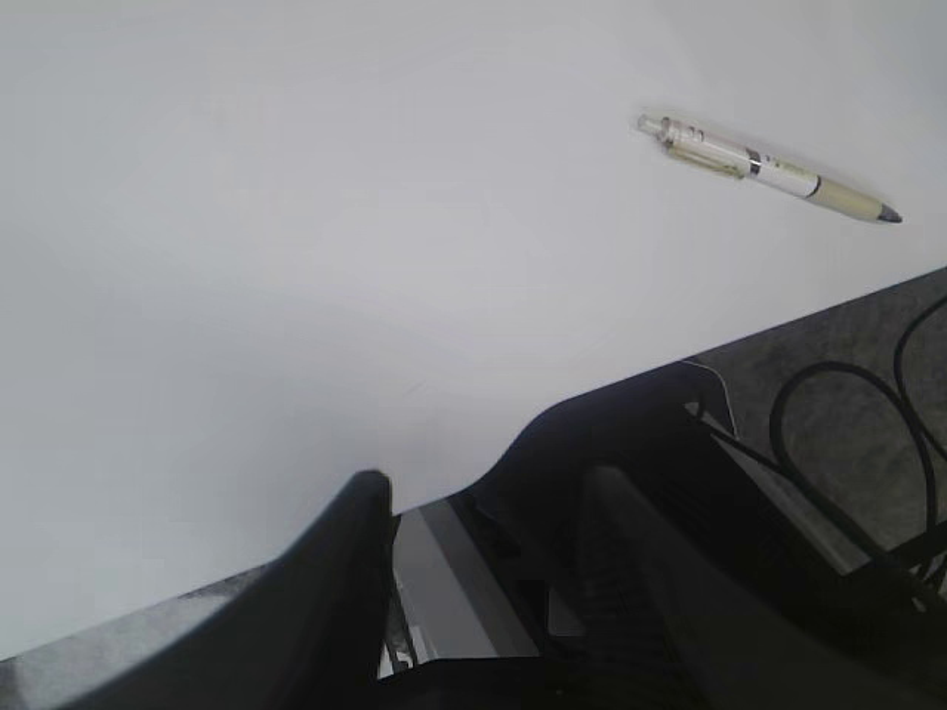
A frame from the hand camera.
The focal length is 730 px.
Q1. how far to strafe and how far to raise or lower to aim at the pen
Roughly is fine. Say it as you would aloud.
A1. Right thirteen centimetres and up two centimetres.

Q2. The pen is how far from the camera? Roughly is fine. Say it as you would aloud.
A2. Thirty-five centimetres.

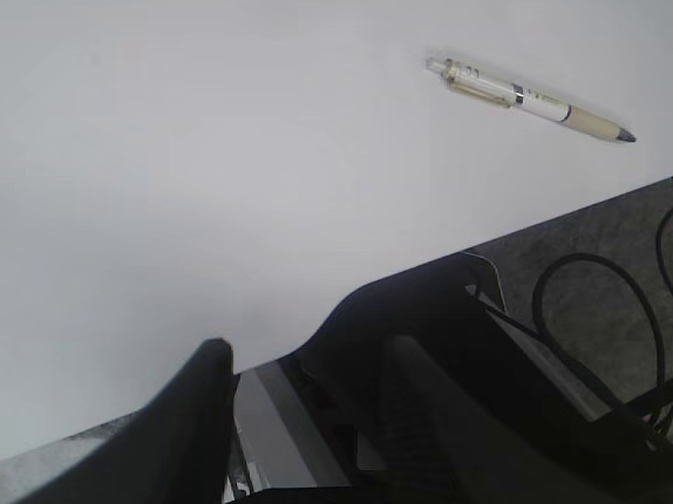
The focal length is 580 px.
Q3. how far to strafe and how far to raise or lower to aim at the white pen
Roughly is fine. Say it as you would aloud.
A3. Right thirteen centimetres and up two centimetres.

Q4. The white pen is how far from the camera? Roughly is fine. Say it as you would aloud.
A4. Thirty-five centimetres.

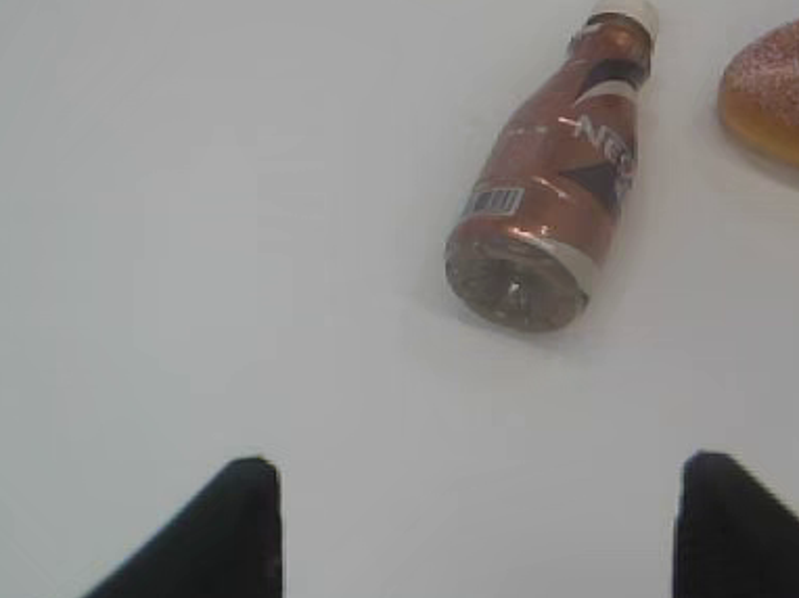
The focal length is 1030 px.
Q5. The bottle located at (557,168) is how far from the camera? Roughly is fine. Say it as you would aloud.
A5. Thirty-eight centimetres.

